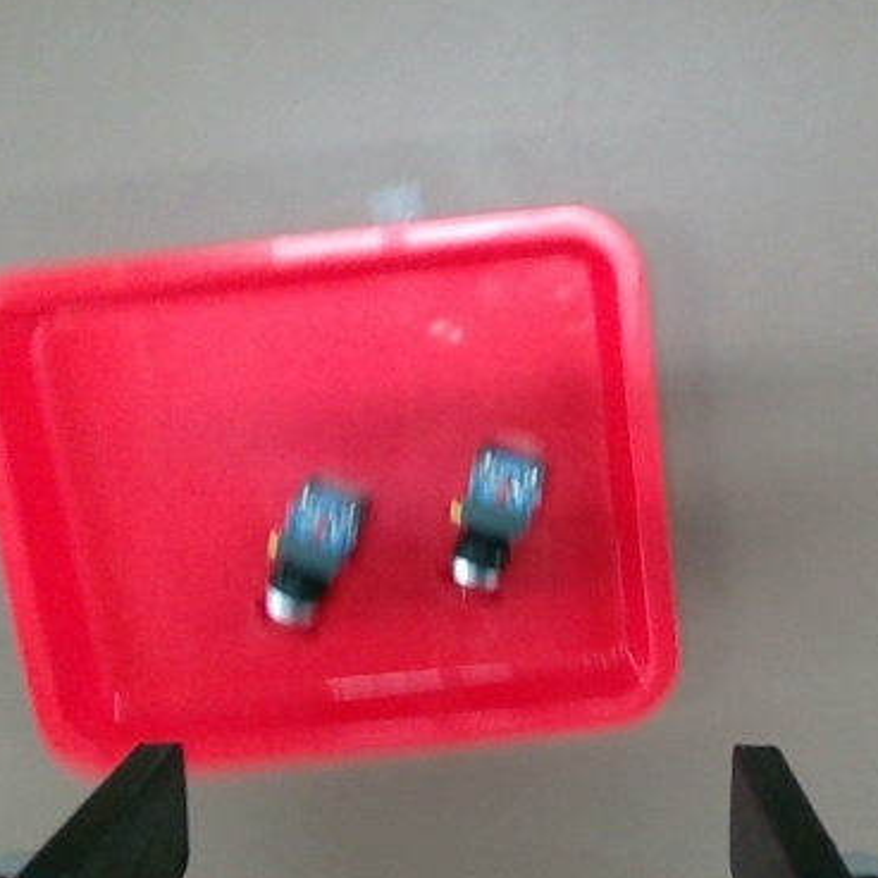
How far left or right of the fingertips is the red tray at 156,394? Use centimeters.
I'd say 17.7 centimetres left.
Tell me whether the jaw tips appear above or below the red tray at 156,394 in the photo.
In the photo, the jaw tips are below the red tray at 156,394.
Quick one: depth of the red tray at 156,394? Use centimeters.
Close to 47.3 centimetres.
